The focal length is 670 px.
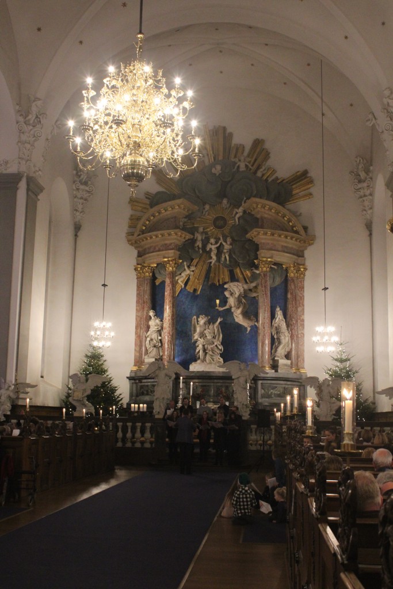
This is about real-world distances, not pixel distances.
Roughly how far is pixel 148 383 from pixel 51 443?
8.71 m

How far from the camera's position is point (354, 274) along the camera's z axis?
19.1m

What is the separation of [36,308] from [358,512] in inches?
584

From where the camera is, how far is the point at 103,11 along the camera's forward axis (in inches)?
616

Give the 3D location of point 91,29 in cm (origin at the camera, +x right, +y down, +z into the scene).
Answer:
(-251, -631, 1586)

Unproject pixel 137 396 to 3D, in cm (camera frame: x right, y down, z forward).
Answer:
(-166, 285, 1862)

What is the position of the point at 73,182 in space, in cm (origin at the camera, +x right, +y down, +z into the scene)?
(-370, -338, 2005)

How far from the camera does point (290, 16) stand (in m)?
15.4

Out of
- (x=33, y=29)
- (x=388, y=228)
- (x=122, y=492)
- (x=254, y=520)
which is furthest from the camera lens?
(x=33, y=29)

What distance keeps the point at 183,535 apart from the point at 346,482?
4.98m

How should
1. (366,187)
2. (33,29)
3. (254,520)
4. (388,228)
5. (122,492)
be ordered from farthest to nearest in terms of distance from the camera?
(366,187) > (33,29) > (122,492) > (254,520) > (388,228)

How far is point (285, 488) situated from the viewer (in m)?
7.54

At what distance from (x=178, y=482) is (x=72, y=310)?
10175mm

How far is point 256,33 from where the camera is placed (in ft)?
57.1

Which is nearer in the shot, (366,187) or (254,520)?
(254,520)

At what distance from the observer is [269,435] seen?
44.9ft

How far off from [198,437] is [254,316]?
5.95 metres

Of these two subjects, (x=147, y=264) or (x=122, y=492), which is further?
(x=147, y=264)

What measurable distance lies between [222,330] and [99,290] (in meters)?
3.93

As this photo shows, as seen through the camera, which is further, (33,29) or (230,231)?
(230,231)

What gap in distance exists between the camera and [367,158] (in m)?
19.1

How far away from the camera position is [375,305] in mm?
18438

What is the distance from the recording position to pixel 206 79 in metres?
20.0
